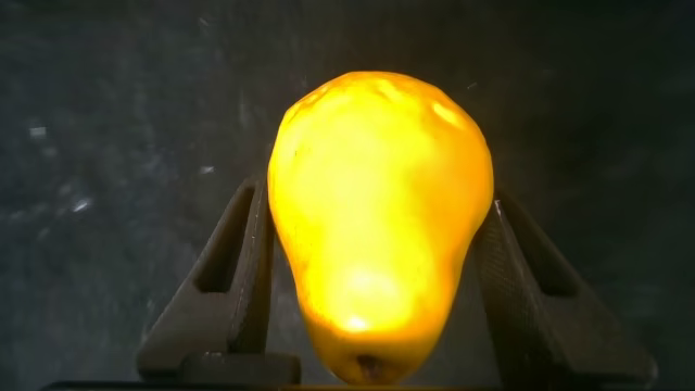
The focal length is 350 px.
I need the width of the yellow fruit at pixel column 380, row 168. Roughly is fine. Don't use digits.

Two inches

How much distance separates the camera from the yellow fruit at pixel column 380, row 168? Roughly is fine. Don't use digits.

Three inches

